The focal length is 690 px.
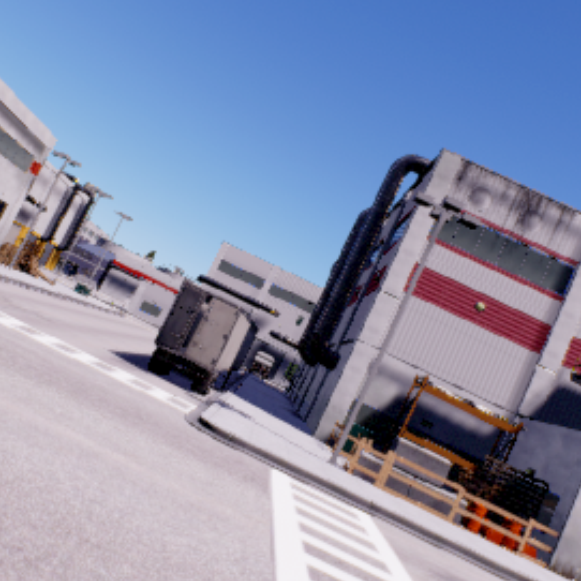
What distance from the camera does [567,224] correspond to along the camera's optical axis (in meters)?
32.9

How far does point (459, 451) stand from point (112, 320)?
110 feet

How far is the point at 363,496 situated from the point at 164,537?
11.5 metres

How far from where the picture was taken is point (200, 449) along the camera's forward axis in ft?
52.6

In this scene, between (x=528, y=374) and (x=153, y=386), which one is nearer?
(x=153, y=386)

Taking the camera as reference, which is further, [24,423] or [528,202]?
[528,202]

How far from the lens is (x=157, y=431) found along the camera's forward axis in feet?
51.1

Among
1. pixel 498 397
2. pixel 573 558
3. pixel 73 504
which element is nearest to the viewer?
pixel 73 504

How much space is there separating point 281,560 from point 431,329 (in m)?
23.2

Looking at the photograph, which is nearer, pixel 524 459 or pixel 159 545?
pixel 159 545

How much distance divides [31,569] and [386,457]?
60.8ft

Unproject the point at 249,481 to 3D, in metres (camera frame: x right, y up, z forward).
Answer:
(-0.90, -4.16, 15.01)

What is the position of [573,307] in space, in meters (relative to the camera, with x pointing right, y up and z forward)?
(13.15, -0.81, 32.32)

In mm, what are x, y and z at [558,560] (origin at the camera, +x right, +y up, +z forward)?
(8913, -9020, 23299)

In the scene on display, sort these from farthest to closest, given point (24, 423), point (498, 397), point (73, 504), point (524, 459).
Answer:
point (498, 397) → point (524, 459) → point (24, 423) → point (73, 504)

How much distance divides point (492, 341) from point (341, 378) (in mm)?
7237

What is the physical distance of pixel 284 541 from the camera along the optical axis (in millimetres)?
11264

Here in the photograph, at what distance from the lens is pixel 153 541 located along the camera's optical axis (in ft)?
27.0

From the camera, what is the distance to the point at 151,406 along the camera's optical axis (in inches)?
749

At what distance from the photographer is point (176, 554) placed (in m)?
8.20

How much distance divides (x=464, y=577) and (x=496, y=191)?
21.3m

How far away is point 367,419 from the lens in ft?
104

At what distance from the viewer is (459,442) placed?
3172 cm
